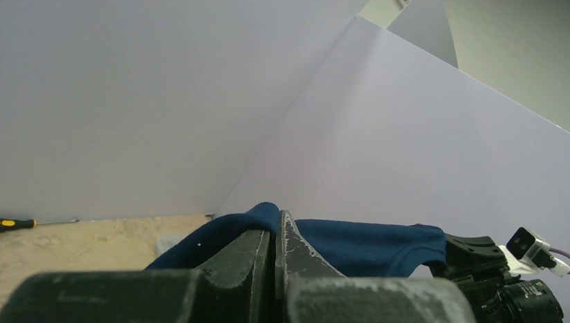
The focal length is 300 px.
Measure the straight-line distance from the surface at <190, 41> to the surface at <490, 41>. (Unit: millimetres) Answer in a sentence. The vector from the surface at <190, 41> to the surface at <490, 41> has a length of 2027 mm.
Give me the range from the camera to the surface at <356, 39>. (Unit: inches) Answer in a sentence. The surface at <356, 39> appears at a camera distance of 37.6 in.
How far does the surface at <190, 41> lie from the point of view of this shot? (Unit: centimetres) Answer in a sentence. In this image, the depth of the surface at <190, 41> is roughly 68.8 cm.
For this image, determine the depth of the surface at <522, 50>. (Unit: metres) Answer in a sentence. The surface at <522, 50> is at a depth of 1.788 m.
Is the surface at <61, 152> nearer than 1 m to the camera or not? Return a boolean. True
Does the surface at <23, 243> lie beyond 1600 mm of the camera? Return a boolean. False
